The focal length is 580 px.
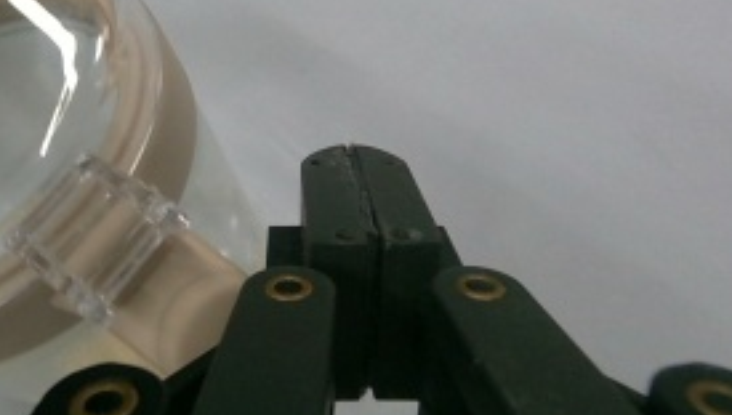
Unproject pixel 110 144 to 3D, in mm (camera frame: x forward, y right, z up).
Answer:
(89, -41, 10)

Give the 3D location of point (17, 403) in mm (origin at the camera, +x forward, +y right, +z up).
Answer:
(162, -101, -57)

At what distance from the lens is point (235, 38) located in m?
0.216

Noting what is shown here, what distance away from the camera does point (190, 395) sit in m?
0.062

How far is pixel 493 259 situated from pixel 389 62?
0.260 ft

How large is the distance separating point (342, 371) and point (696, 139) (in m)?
0.151

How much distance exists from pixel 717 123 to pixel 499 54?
0.068m

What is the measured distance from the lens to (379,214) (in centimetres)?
8.3

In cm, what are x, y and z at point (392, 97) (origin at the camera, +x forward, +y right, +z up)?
(19.8, 0.9, 3.8)

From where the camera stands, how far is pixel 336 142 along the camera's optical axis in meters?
0.192

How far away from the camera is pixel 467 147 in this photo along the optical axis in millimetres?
188

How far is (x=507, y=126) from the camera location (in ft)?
0.624

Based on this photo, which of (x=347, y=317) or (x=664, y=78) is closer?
(x=347, y=317)

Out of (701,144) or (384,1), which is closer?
(701,144)

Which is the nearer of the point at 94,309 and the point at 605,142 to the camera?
the point at 94,309

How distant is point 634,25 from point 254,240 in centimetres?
14.8

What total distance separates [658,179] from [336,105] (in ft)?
0.332

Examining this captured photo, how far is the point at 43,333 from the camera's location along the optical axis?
0.278 feet

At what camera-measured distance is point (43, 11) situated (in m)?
0.106

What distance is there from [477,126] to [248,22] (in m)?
0.098

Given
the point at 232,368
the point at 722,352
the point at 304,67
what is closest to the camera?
the point at 232,368

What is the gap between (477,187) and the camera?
0.595 ft

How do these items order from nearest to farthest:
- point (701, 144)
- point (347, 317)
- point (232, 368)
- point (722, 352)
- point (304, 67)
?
point (232, 368) < point (347, 317) < point (722, 352) < point (701, 144) < point (304, 67)
